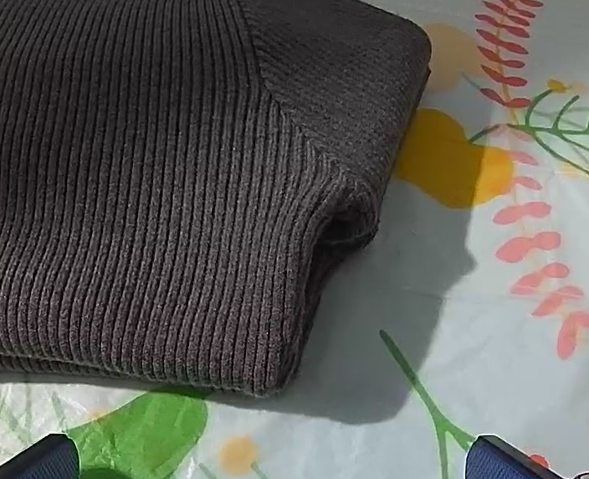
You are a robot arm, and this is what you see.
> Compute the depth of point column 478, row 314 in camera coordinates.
About 9.9 in
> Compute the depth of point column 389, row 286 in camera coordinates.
About 10.1 in
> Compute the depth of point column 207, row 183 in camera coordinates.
About 9.1 in
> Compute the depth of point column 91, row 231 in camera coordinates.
About 8.9 in
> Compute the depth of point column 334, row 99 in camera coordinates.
About 9.8 in
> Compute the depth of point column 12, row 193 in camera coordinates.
About 9.0 in
